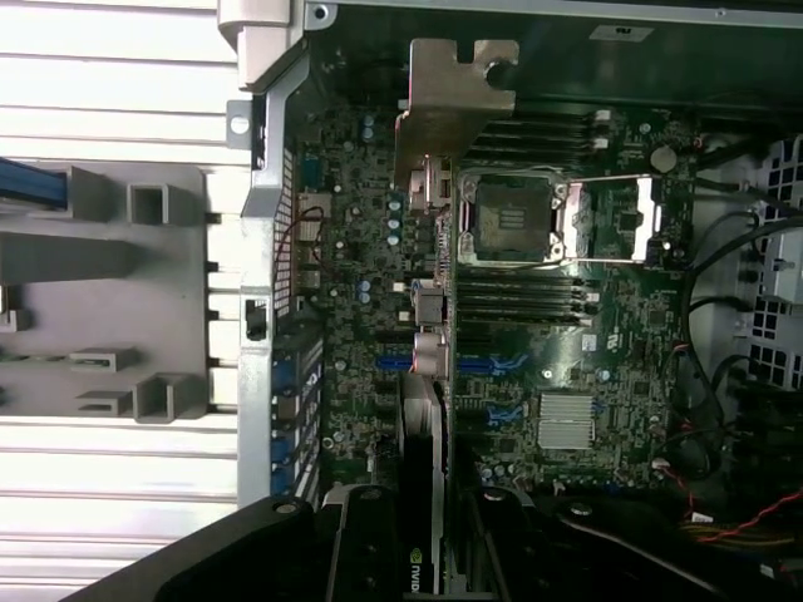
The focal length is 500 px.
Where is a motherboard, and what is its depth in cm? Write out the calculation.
Location: (561, 331)
Endpoints: (306, 299), (678, 299)
Span in pixels = 678 - 306 = 372 px
Physical span: about 29.3 cm
Depth = focal length * physical span / span in pixels = 500 * 29.3 / 372 = 39.4 cm
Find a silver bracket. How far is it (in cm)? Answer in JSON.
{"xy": [453, 97], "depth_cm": 10.9}
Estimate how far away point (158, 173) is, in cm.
39.4
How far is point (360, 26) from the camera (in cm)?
25.3
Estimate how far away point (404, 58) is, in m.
0.30
